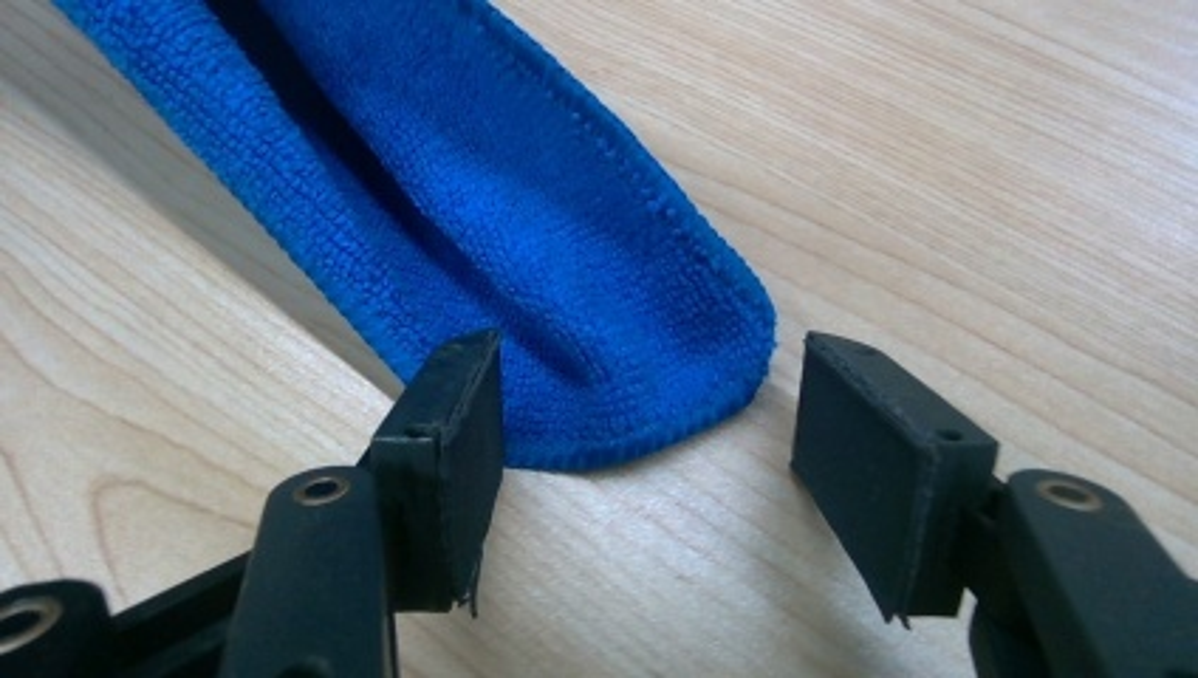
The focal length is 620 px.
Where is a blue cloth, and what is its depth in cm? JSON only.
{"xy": [467, 204], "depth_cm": 12.4}
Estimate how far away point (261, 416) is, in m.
0.11
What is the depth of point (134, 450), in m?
0.11
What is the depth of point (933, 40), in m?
0.16
